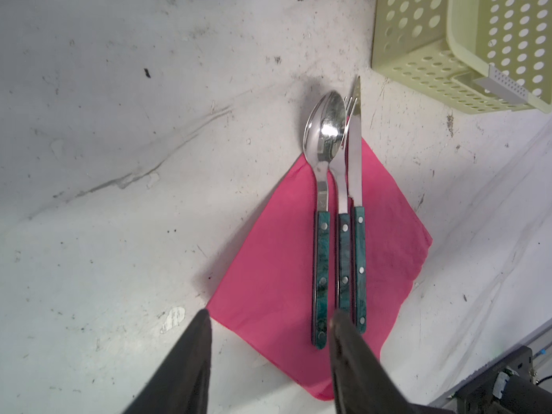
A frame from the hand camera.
After a vertical flip (top swapped with bottom), which half of the image would the pale green basket at pixel (468, 21) be in, left or right?
right
To tow the pale green basket at pixel (468, 21) closer to the centre of the photo, which side of it should the rope be tied to, left or right?
left
